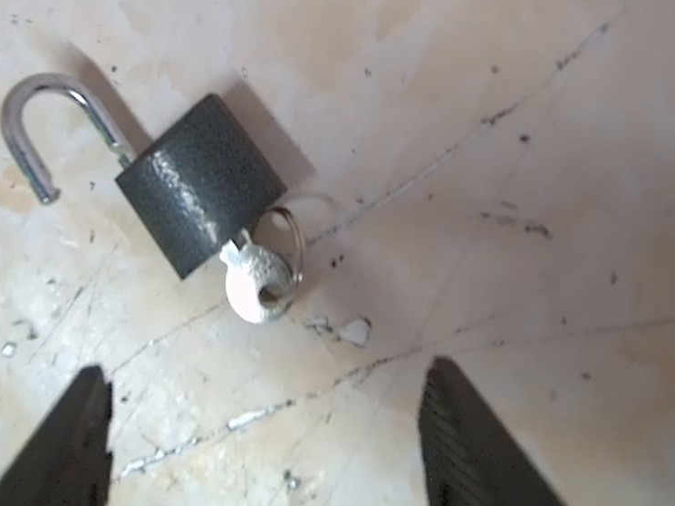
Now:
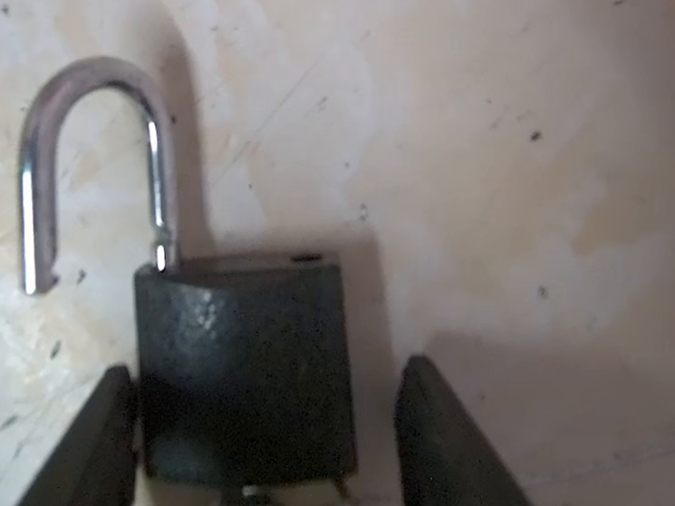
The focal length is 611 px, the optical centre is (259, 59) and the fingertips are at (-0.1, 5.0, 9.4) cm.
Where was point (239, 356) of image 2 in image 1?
[184, 175]
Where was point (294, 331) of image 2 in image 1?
[203, 142]
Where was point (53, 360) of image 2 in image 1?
[92, 243]
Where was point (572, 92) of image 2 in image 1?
out of view
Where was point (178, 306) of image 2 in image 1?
[142, 173]
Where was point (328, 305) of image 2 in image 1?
[215, 117]
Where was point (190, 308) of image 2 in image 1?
[148, 170]
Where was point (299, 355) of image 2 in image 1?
[212, 151]
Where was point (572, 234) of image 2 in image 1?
[372, 30]
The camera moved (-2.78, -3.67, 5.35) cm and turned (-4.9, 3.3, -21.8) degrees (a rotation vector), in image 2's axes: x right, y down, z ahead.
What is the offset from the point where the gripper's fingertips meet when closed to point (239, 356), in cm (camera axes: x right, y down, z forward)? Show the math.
Match in image 1: (184, 175)
Lens distortion: small
Corrected for the turn = (184, 175) rotated by (4.9, -3.3, 21.8) degrees = (122, 81)
Shift in y = 81 - 356 = -275 px
Pixels from centre = 81 - 59 = 22 px
Depth = (focal length × move down - pixels from centre × move ahead) / shift = (611 × (-3.67) - 22 × 5.35) / (-275) = (-2242.37 - 117.7) / (-275) = -2360.07 / (-275) = 8.6 cm
Right of the camera ≈ -0.3 cm
Down from the camera ≈ 3.9 cm
From the fingertips = (right, down, depth) - fingertips = (-0.3, 3.9, 8.6) - (-0.1, 5.0, 9.4) = (-0.2, -1.1, -0.8) cm
Between the fingers? maybe
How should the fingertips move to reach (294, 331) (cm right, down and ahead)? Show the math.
Match in image 1: (203, 142)
Lens distortion: small
Corrected for the turn = (203, 142) rotated by (4.9, -3.3, 21.8) degrees = (151, 58)
Shift in y = 58 - 331 = -273 px
Pixels from centre = 58 - 59 = -1 px
Depth = (focal length × move down - pixels from centre × move ahead) / shift = (611 × (-3.67) - (-1) × 5.35) / (-273) = (-2242.37 - (-5.35)) / (-273) = -2237.02 / (-273) = 8.2 cm
Right of the camera ≈ 0.5 cm
Down from the camera ≈ 3.4 cm
From the fingertips = (right, down, depth) - fingertips = (0.5, 3.4, 8.2) - (-0.1, 5.0, 9.4) = (0.6, -1.6, -1.2) cm
Between the fingers? no
